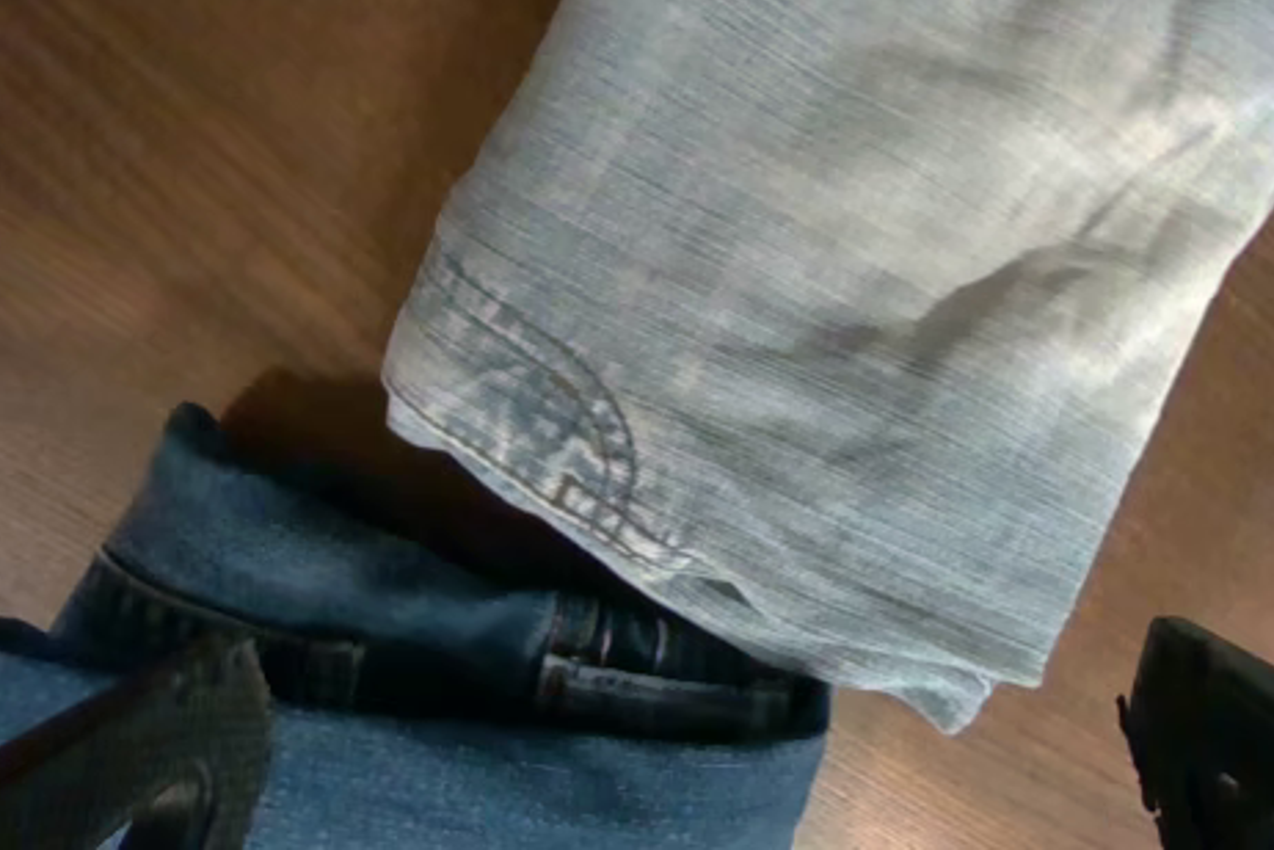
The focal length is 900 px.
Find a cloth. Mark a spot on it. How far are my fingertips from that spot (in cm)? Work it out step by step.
Where the fingertips would meet: pixel (703, 672), depth ~ 9.5 cm
Cloth: pixel (867, 191), depth ~ 20.8 cm
Ahead = object depth - fingertip depth = 20.8 - 9.5 = 11.3 cm
Right of the fingertips ~ 3.7 cm
Down from the fingertips ~ -7.2 cm
Total distance = sqrt(ahead**2 + right**2 + down**2) = sqrt(11.3**2 + 3.7**2 + (-7.2)**2) = 13.9 cm
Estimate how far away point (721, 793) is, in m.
0.196
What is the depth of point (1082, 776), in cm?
28.6
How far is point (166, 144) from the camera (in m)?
0.226
